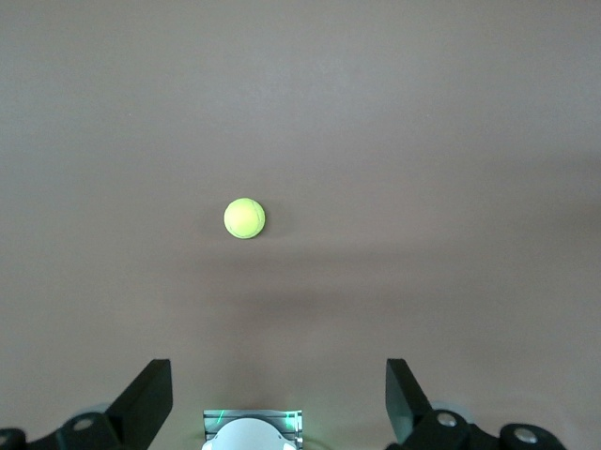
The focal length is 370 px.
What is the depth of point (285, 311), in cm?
66.5
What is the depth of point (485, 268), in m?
0.644
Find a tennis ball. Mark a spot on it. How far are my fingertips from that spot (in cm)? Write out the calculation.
Where the fingertips would meet: pixel (280, 366), depth ≈ 16.4 cm
Tennis ball: pixel (244, 218), depth ≈ 58.3 cm
Forward = object depth - fingertip depth = 58.3 - 16.4 = 41.9 cm
Right of the fingertips ≈ -8.4 cm
Down from the fingertips ≈ -7.9 cm
Distance = sqrt(forward^2 + right^2 + down^2) = sqrt(41.9^2 + (-8.4)^2 + (-7.9)^2) = 43.5 cm
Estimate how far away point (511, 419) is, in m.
0.704
